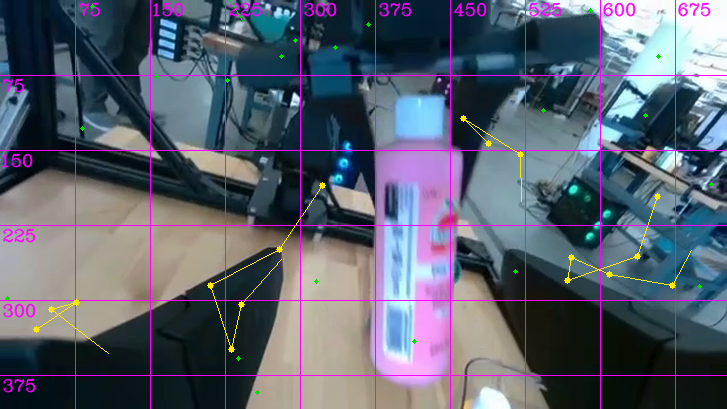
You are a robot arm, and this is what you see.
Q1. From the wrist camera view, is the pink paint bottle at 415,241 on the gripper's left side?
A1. no

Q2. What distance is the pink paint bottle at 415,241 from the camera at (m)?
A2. 0.181 m

